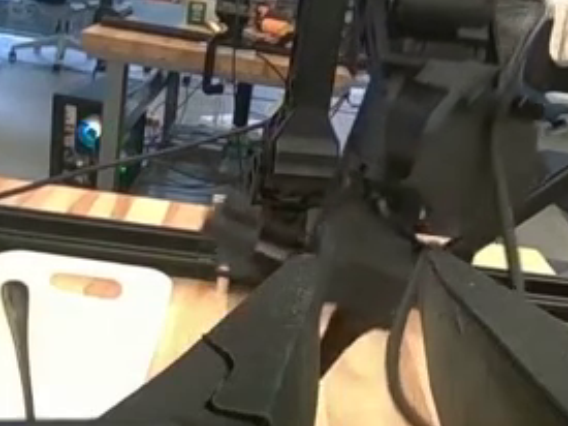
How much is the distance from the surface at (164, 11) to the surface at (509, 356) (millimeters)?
2159 mm
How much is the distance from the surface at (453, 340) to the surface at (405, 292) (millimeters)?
265 mm
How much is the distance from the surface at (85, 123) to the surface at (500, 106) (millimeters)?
2340 mm
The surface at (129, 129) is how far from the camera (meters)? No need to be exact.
2.21 m
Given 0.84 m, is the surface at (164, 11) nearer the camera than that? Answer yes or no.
no
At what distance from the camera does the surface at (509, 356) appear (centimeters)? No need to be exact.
7 cm
